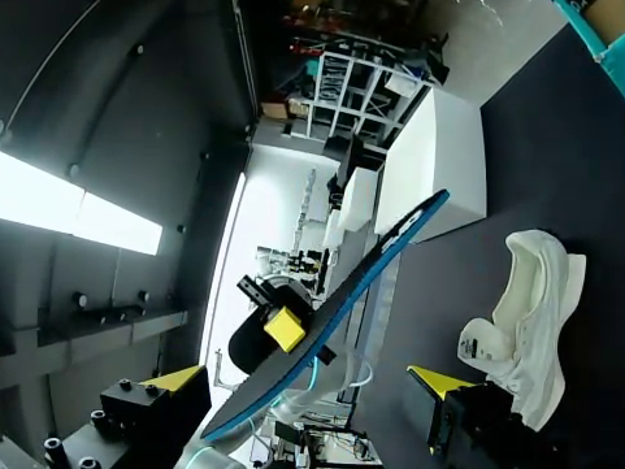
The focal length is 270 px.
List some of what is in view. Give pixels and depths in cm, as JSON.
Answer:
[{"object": "sneaker", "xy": [528, 322], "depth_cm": 21.5}, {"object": "insole", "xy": [354, 296], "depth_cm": 16.5}]

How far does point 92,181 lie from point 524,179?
126.79 inches

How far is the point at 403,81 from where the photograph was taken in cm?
300.4

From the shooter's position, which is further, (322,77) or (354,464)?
(322,77)

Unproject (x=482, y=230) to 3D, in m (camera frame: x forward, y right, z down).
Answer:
(0.495, 0.356, -0.019)

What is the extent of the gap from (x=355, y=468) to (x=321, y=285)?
2.708m

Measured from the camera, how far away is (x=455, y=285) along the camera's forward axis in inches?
21.80

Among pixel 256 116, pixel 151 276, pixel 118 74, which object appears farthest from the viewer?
pixel 256 116

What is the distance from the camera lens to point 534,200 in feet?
1.144

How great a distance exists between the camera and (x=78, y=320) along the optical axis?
198.7 centimetres

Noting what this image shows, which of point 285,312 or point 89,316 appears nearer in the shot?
point 285,312

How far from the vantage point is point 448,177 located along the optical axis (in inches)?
19.27

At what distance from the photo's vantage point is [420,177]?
0.553 meters

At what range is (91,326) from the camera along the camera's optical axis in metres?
2.045

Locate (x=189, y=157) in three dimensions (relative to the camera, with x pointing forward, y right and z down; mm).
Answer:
(4348, -2144, -1409)

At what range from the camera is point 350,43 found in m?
2.731

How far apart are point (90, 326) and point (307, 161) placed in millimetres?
4508

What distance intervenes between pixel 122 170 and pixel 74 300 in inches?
62.79
